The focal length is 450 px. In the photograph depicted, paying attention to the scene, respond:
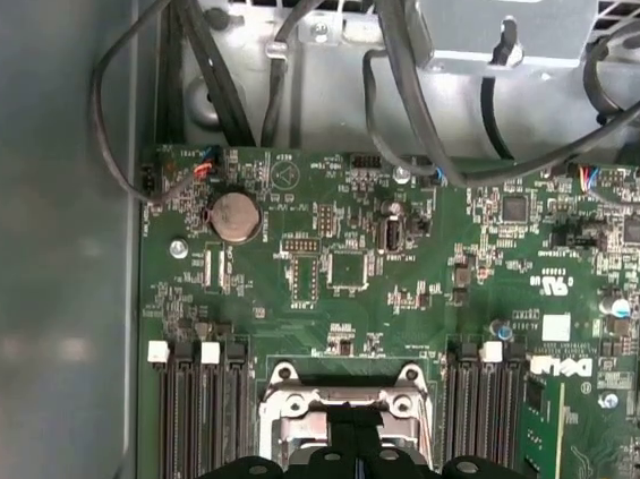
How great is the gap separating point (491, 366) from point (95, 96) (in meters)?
0.185

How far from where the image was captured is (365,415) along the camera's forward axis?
14.5 cm

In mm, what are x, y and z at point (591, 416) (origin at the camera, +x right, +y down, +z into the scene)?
(128, 83, 203)

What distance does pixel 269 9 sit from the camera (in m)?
0.204

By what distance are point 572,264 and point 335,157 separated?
119 mm

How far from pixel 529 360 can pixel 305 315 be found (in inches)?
3.91

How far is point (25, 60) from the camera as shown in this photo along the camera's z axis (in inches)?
4.49

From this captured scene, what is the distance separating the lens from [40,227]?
122mm

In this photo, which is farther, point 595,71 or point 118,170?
point 595,71

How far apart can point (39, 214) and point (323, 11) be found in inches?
5.81

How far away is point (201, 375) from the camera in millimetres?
191

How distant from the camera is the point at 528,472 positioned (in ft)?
0.612

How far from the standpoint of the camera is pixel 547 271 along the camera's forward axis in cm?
20.2

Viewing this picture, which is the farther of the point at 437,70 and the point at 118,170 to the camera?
the point at 118,170

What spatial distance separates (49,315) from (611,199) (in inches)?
9.03

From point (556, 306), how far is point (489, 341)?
4.5 centimetres

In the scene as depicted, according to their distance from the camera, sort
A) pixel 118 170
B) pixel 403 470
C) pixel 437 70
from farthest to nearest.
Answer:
pixel 118 170 → pixel 437 70 → pixel 403 470

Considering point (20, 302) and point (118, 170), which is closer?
point (20, 302)

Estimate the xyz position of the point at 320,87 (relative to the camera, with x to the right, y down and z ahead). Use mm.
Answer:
(0, -71, 212)

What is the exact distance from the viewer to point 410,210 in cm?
19.9

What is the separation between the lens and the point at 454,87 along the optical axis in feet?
0.693

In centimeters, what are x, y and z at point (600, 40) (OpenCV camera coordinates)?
(13.8, -9.8, 21.7)

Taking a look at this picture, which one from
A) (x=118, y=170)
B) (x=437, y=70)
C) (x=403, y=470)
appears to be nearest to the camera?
(x=403, y=470)
